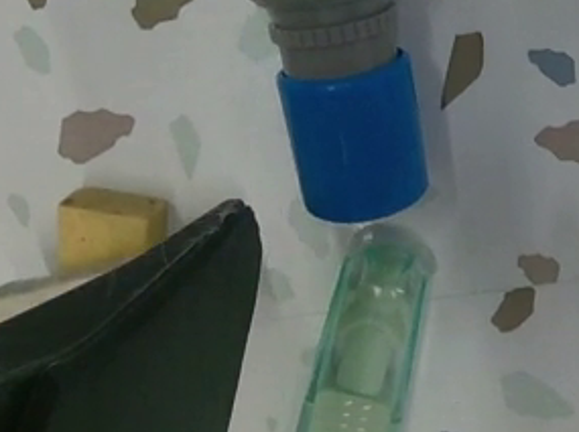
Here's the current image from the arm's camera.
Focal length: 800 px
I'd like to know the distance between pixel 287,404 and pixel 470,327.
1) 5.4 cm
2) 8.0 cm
1
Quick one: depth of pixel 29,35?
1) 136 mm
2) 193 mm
2
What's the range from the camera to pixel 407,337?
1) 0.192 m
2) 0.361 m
1
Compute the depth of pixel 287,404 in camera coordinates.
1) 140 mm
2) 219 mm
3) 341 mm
2
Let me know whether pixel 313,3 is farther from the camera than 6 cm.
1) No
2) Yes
2
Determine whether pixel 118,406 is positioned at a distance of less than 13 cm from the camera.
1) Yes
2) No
1
